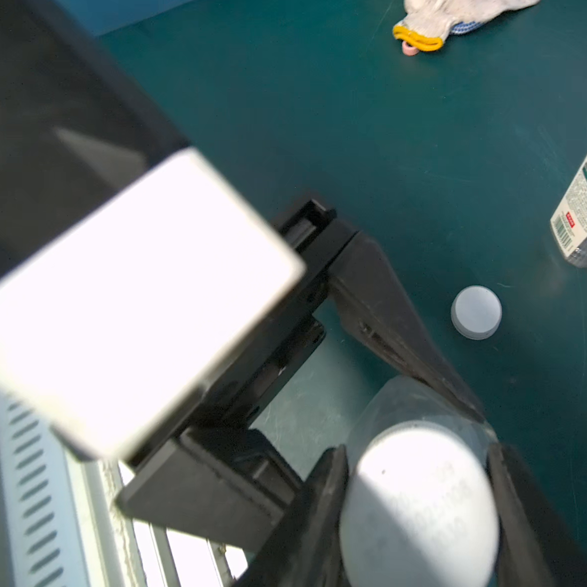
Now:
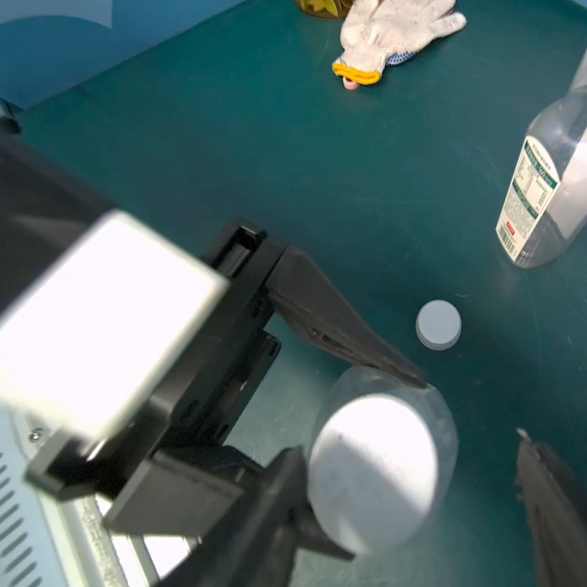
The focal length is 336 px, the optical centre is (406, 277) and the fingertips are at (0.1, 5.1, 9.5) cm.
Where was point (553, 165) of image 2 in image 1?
out of view
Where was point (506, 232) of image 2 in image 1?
[563, 223]
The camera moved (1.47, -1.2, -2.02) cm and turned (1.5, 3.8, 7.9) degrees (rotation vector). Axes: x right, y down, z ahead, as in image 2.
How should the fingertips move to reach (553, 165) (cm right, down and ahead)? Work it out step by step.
Same point in image 1: out of view, so can't triangulate
Estimated depth ≈ 22.3 cm
Right of the camera ≈ 9.7 cm
Down from the camera ≈ -6.9 cm
From the fingertips = (right, down, depth) - fingertips = (9.7, -6.9, 22.3) - (0.1, 5.1, 9.5) = (9.6, -12.0, 12.8) cm
Would closing now pinch that exact spot? no
